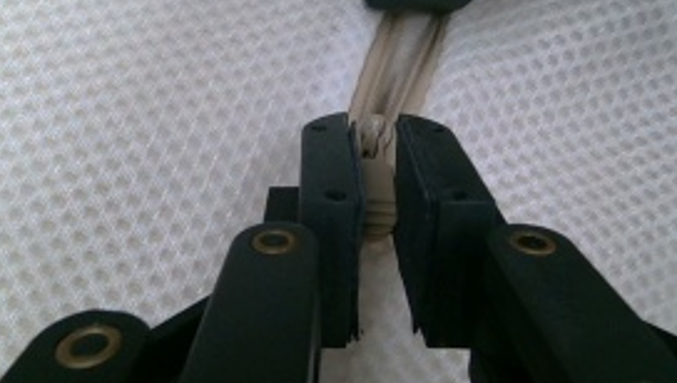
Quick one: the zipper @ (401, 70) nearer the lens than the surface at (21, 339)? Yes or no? no
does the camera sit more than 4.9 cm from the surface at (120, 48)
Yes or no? yes
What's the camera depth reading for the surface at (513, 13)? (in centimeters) 13.1 cm
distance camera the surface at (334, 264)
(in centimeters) 6.9 cm
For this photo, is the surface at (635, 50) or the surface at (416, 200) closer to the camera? the surface at (416, 200)
